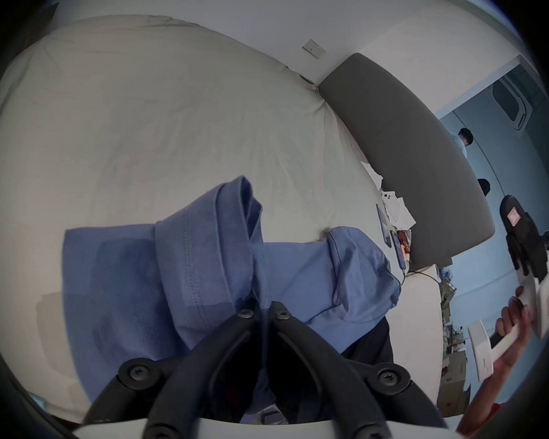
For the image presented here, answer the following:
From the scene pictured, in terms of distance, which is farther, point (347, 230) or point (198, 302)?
point (347, 230)

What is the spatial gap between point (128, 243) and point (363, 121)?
1201 mm

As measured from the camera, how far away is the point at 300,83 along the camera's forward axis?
0.864 metres

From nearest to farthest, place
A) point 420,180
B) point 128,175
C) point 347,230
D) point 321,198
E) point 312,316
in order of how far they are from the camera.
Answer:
point 128,175
point 312,316
point 347,230
point 321,198
point 420,180

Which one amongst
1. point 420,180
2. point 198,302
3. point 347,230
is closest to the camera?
point 198,302

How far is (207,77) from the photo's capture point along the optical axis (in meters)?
0.303

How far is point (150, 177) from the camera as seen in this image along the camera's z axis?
0.152m

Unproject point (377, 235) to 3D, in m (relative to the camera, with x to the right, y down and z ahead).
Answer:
(0.322, 0.048, 0.491)

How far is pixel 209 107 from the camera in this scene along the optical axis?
257 mm

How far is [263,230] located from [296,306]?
0.100m

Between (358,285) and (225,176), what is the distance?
0.812ft

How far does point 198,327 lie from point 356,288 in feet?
0.730

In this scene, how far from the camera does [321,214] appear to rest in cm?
32.0

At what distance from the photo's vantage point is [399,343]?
665 mm

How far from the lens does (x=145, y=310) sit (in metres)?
0.099

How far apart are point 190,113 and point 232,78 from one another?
263 millimetres

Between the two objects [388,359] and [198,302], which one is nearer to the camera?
[198,302]

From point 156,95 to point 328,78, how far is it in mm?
1421

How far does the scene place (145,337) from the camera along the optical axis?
0.289 feet

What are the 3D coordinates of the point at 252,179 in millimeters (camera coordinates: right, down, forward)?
(-31, -58, 246)

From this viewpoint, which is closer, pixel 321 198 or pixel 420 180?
pixel 321 198

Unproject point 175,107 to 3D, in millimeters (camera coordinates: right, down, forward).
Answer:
(-152, -177, 210)

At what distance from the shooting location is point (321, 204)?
1.104ft
